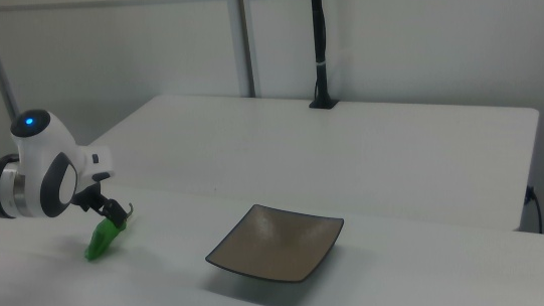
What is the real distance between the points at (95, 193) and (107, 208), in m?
0.038
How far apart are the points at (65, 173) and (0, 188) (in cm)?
10.9
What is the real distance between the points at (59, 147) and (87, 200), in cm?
17.7
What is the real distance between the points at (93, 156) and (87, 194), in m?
0.082
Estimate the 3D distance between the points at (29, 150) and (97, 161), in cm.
15.9
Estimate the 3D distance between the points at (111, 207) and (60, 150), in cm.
20.0
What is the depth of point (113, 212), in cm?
123.7
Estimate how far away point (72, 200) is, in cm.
120.4
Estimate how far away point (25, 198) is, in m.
1.020
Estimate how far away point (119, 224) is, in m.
1.307
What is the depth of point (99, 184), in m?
1.223
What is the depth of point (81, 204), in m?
1.217
